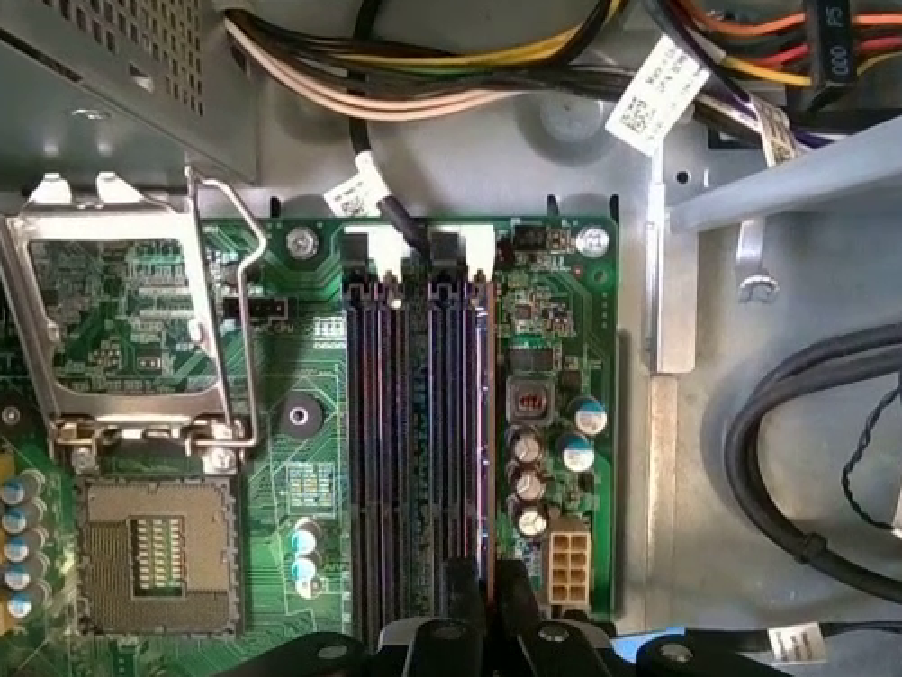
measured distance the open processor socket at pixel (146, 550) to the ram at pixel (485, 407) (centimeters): 9.6
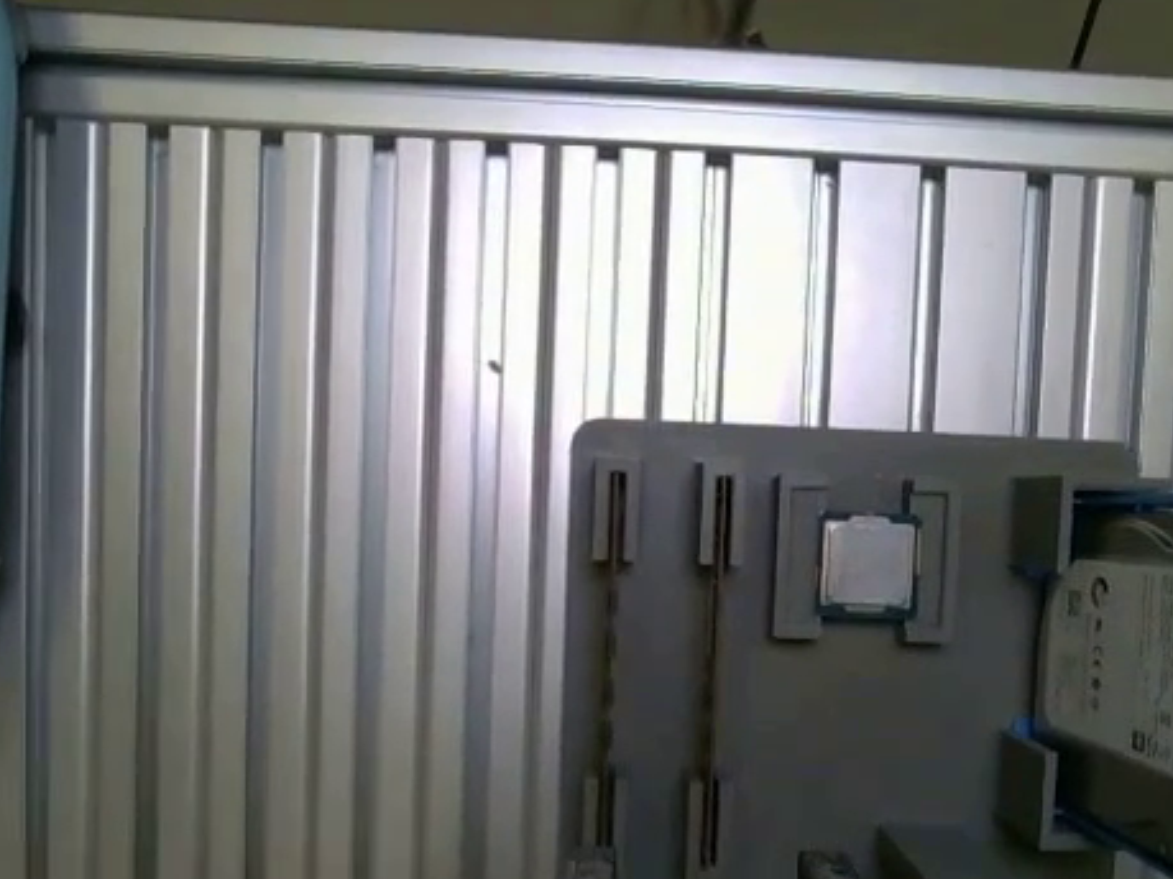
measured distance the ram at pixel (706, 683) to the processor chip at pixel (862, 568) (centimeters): 6.8
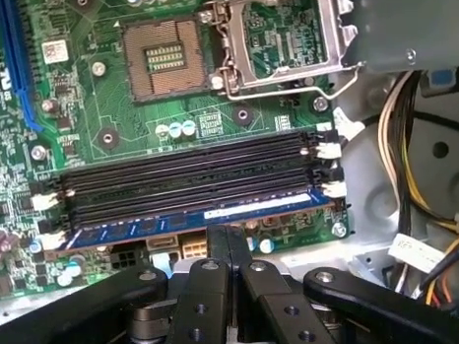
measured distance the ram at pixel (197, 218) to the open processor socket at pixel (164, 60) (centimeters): 8.4
